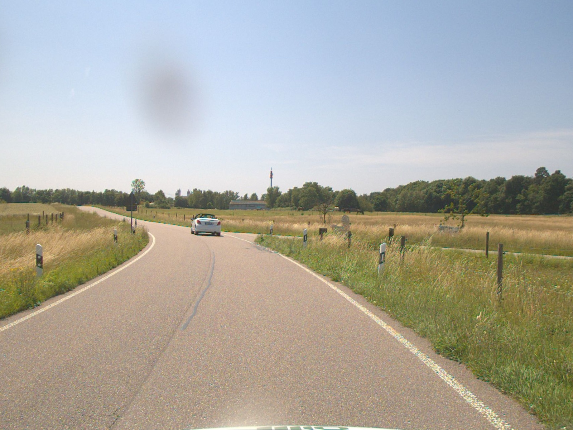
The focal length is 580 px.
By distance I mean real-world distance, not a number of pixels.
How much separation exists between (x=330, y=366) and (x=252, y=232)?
4539 centimetres

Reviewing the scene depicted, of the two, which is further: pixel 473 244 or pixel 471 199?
pixel 471 199

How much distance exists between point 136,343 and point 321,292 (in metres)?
5.80

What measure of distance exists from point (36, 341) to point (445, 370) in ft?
17.2

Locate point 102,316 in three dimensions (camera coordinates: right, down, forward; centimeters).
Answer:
(-307, 161, 955)

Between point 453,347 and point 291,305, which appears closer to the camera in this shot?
point 453,347

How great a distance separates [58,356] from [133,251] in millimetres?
16400

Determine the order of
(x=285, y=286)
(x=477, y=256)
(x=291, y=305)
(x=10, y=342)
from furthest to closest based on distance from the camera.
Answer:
(x=477, y=256) > (x=285, y=286) > (x=291, y=305) > (x=10, y=342)

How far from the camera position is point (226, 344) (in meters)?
7.27

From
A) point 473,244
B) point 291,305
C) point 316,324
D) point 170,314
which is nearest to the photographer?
point 316,324

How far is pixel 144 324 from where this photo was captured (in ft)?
28.6

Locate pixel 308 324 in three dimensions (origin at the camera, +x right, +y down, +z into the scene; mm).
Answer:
(318, 1543, 8593)

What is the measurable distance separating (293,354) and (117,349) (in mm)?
2172

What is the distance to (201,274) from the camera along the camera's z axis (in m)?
16.0

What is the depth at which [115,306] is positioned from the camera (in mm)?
10669

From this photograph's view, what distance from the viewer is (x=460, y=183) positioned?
38.5 m

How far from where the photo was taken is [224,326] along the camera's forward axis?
27.9 feet

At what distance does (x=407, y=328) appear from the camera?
8304 mm

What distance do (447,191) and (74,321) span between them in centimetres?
3317

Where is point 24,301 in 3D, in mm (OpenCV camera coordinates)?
(-4576, 1445, 10012)

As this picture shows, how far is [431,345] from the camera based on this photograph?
727cm

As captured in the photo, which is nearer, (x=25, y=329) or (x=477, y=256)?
(x=25, y=329)

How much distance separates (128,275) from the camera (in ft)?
54.3
